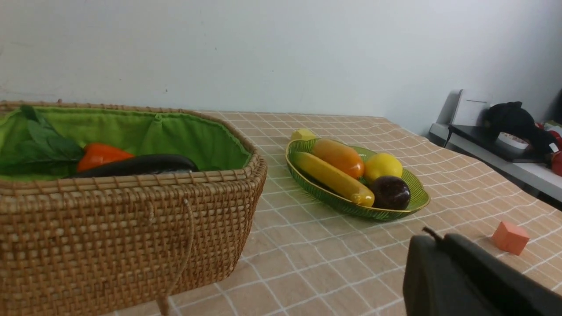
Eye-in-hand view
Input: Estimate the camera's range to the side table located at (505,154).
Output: The camera's distance to the side table located at (505,154) comes out to 122.0 centimeters.
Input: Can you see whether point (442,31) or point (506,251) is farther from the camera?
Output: Looking at point (442,31) and point (506,251), the one further back is point (442,31).
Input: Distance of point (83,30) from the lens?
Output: From where the picture was taken, point (83,30) is about 66.1 centimeters away.
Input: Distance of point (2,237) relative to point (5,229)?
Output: Straight-line distance, point (5,229) to point (2,237): 0.6 centimeters.
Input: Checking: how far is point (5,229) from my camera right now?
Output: Point (5,229) sits 25.9 centimeters from the camera.
